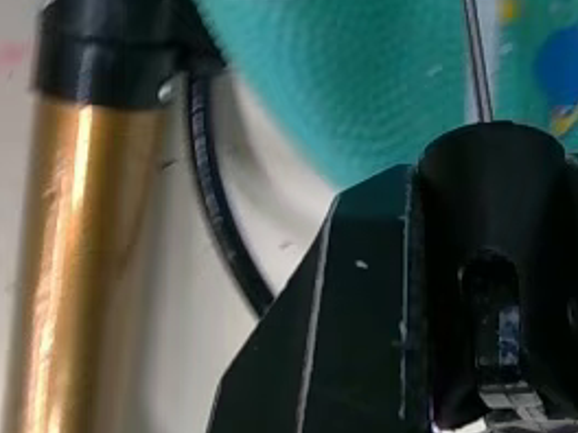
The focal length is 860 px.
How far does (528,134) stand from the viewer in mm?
90

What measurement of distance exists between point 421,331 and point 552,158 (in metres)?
0.031

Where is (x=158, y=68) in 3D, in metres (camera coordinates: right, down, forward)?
(-0.028, -0.033, 0.191)

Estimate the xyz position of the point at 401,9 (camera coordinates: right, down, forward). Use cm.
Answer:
(2.0, -3.7, 14.7)

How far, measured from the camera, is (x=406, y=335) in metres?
0.068

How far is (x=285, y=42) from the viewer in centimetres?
14.7

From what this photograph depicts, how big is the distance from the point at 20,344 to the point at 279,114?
3.79 inches

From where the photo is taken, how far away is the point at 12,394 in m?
0.217

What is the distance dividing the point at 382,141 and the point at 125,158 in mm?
68

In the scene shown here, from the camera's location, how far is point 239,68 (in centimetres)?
14.9

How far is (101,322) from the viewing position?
8.30 inches

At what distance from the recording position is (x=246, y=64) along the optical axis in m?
0.148

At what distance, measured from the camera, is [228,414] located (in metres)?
0.067

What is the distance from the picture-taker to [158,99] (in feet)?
0.645

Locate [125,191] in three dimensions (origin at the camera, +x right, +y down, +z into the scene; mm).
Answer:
(-37, -6, 201)
